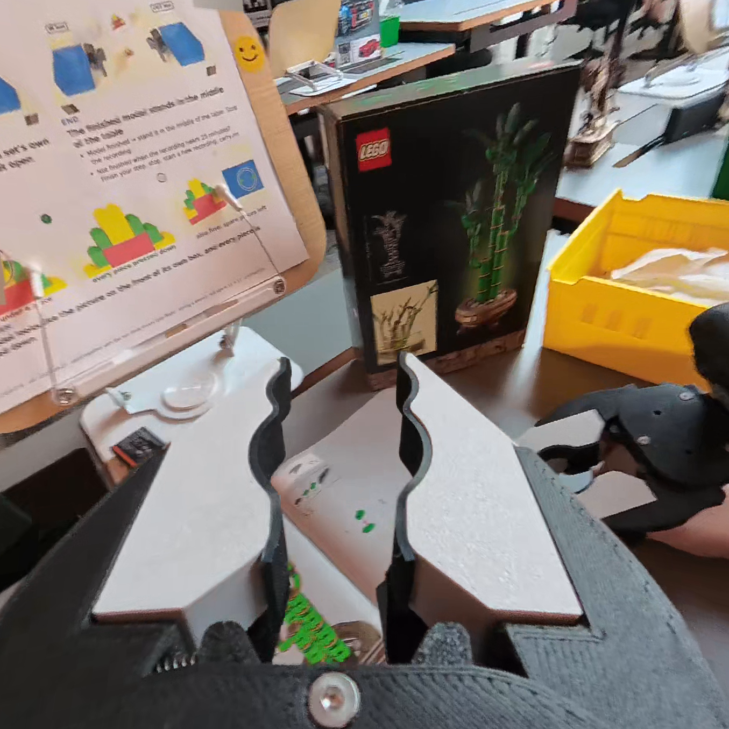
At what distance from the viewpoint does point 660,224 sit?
0.54 m

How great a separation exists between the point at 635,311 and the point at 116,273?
0.45m

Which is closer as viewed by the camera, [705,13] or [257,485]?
[257,485]

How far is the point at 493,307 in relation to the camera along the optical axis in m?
0.46

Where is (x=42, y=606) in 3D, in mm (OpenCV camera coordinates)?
(-48, 36, 59)

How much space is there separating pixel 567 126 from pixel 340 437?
328 millimetres

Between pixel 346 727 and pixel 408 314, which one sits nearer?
pixel 346 727

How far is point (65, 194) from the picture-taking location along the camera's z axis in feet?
1.00

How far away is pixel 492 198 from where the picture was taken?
38.4 centimetres

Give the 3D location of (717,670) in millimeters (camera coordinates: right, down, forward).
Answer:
(223, 195, 270)

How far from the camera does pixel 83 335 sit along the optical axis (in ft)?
1.05

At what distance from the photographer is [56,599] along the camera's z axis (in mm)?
60

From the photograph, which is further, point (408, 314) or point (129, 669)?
point (408, 314)

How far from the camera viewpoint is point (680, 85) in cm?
109.8

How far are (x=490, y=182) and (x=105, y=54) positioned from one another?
295 mm

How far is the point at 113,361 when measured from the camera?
0.32m

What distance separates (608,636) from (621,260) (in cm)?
62.6

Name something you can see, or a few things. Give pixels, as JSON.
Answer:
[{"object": "yellow bin", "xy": [702, 295]}]
